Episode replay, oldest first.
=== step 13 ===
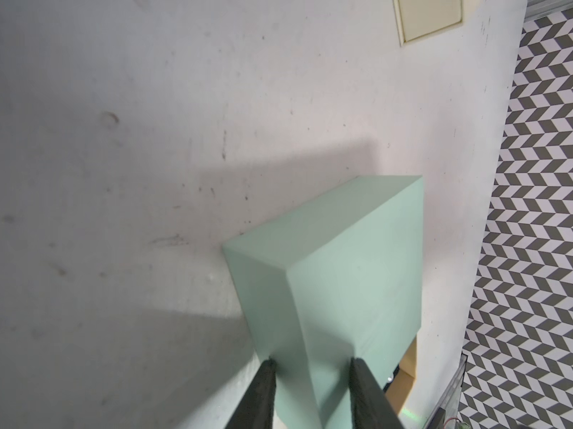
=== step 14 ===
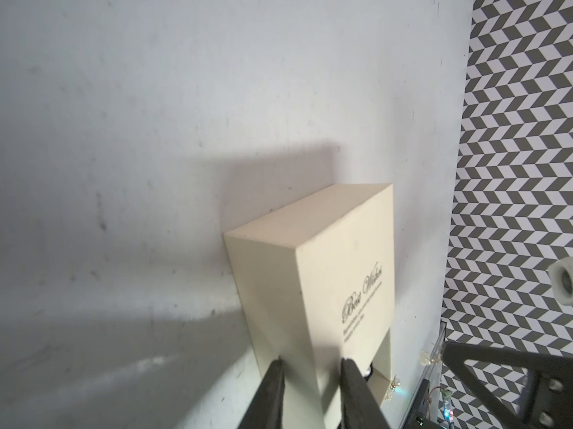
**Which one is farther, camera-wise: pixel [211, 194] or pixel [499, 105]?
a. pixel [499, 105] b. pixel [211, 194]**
a

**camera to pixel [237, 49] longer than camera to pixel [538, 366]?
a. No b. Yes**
a

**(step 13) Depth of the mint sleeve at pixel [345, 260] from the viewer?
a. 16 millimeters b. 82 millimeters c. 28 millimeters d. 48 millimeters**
b

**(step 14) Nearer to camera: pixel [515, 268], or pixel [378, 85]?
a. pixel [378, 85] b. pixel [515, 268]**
a

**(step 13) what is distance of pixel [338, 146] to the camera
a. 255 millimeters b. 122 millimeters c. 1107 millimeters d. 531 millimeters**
b

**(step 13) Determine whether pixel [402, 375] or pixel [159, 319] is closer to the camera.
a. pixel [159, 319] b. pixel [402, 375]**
a

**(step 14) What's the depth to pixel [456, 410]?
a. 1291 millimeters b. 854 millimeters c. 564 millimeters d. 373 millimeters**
c

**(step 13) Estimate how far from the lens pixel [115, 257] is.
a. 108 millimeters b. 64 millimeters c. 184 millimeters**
b

